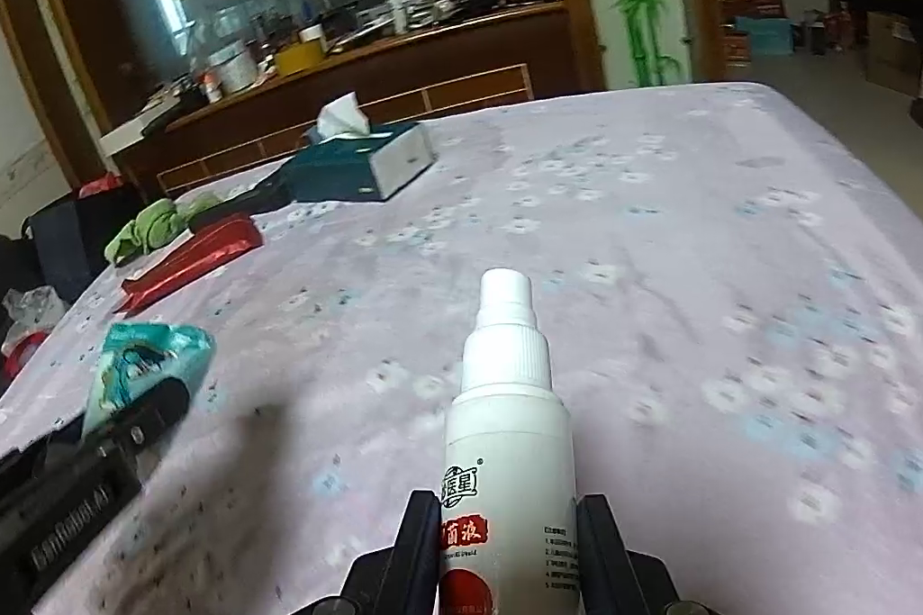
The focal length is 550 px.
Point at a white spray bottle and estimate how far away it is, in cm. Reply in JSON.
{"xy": [508, 464], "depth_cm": 11.4}
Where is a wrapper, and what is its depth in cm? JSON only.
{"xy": [149, 361], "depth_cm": 20.5}
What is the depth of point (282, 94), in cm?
100.3
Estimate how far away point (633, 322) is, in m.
0.30
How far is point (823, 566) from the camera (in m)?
0.17
